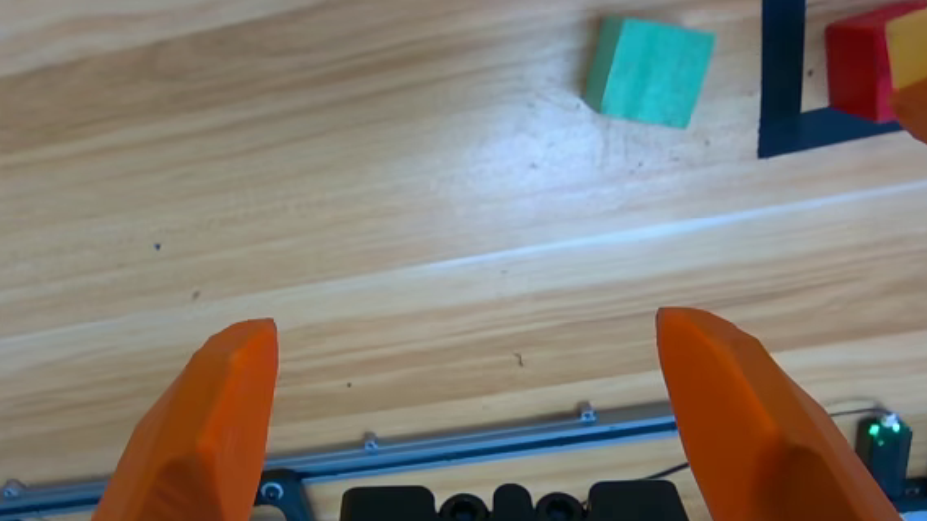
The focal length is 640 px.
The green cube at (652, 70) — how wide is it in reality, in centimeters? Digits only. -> 5.5
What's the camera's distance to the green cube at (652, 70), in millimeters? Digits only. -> 272
